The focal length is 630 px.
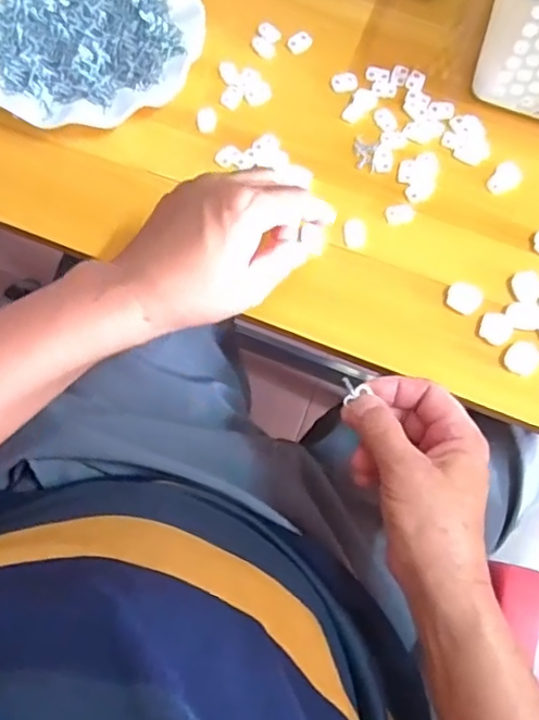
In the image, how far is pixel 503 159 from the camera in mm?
483

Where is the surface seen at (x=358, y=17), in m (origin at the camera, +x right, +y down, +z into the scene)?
(0.074, -0.283, 0.532)

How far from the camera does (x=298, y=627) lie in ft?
1.091

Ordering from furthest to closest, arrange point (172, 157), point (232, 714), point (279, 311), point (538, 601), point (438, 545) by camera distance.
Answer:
point (172, 157), point (279, 311), point (538, 601), point (438, 545), point (232, 714)

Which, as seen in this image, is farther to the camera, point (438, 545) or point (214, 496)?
point (214, 496)

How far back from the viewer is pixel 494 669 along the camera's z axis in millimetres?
310

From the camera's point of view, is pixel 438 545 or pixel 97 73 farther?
pixel 97 73

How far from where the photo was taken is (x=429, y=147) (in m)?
0.486

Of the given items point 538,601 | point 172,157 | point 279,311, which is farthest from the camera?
point 172,157

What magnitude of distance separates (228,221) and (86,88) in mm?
210

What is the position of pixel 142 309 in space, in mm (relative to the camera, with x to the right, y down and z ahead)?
(-70, -28, 351)

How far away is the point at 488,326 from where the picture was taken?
0.434 m

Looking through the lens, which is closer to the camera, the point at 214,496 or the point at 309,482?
the point at 214,496

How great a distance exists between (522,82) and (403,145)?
0.093 meters

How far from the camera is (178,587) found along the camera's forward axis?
1.021 ft

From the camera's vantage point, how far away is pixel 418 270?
1.473ft

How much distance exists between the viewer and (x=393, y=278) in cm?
45.0

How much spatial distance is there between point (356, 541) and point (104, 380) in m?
0.215

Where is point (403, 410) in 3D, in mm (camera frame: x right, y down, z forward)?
(85, 32, 399)

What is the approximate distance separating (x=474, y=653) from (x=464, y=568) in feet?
0.136

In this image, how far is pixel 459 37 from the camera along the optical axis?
20.60 inches

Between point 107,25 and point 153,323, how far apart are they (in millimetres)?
283

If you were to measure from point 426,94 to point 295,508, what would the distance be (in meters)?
0.334
